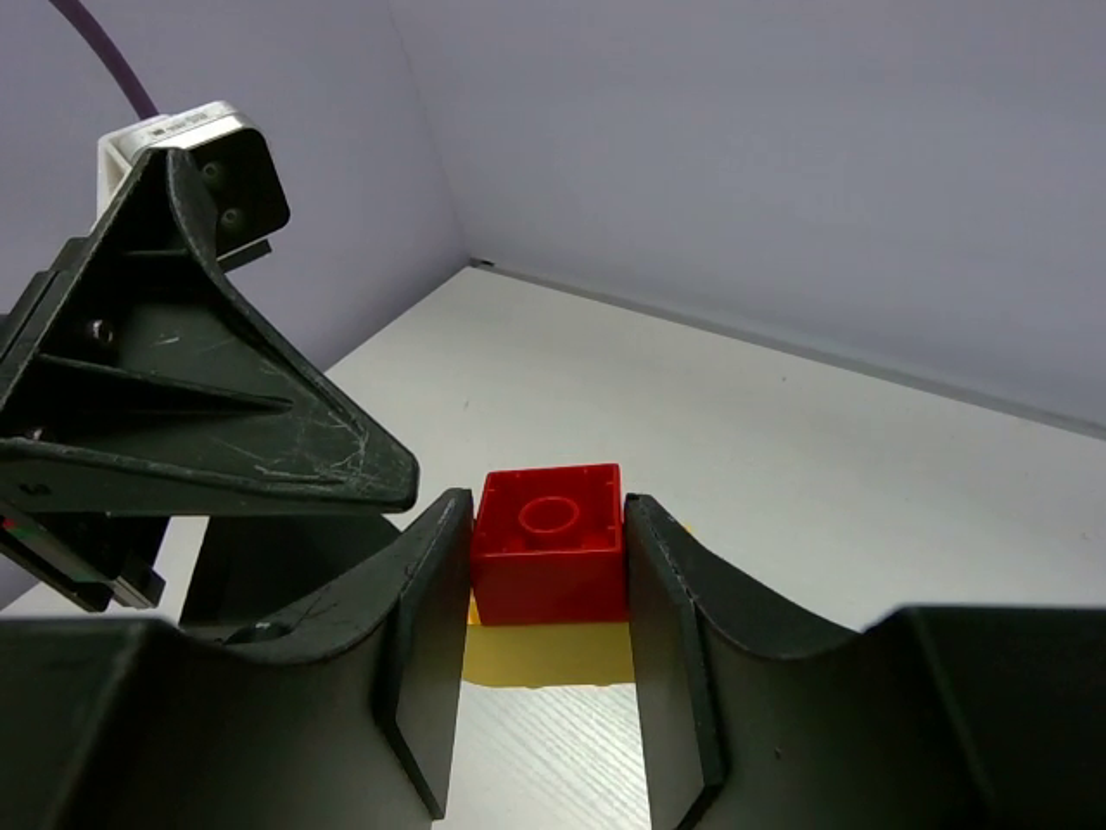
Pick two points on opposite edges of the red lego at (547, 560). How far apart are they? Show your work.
True span ≈ 3.5 cm
Edge pixels: (543, 469), (550, 622)
Span in pixels = √((550 - 543)² + (622 - 469)²) = 153 px
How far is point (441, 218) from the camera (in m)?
0.86
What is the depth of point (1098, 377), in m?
0.47
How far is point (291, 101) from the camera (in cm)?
67.7
